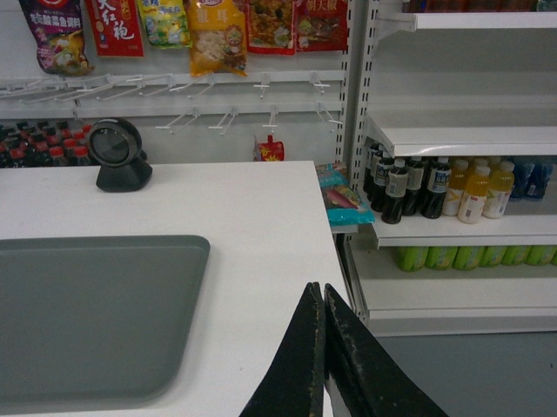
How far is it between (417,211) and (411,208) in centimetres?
4.1

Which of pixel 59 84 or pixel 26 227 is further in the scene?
pixel 59 84

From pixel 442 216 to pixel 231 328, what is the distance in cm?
93.5

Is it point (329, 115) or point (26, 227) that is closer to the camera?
point (26, 227)

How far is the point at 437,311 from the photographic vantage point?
1.134 m

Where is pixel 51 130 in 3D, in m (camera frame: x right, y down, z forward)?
(-0.730, -0.258, 1.079)

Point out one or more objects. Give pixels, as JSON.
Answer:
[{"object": "shelf", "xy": [461, 139]}]

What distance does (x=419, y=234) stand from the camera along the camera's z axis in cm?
105.0

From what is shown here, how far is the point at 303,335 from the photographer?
0.076 meters

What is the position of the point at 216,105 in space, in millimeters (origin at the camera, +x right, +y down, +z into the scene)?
(-225, -353, 1134)

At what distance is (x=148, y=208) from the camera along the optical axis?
0.608m

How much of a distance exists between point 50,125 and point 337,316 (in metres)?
1.320

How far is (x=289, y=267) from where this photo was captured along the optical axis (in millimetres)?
476

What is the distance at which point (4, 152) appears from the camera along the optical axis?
3.230 feet

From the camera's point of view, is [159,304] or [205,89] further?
[205,89]

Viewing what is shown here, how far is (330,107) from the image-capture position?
115.5cm

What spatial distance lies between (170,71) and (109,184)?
0.573 metres

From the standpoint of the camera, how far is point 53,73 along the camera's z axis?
1038 mm
